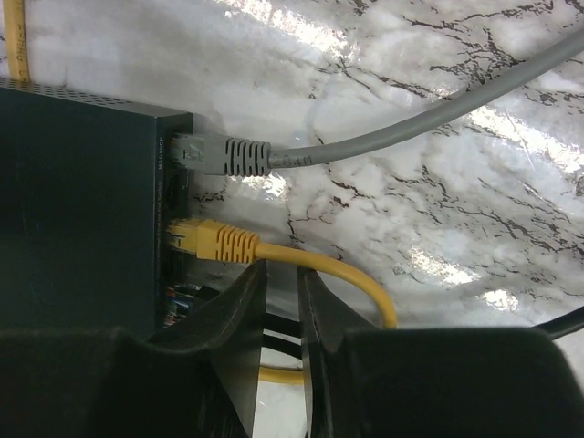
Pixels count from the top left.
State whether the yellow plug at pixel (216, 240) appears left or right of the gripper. left
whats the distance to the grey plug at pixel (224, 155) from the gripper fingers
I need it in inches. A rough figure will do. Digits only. 2
